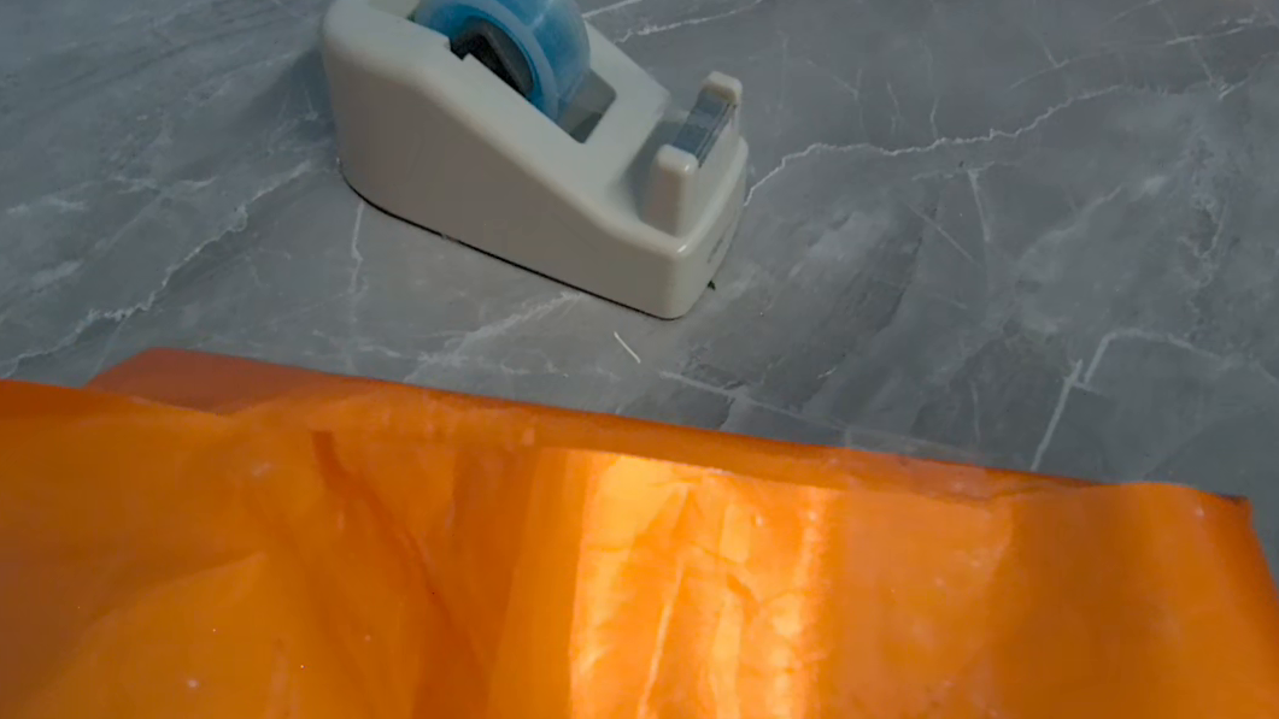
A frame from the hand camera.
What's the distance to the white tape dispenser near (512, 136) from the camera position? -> 21.0 centimeters
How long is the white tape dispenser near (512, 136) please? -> 11.8 centimeters
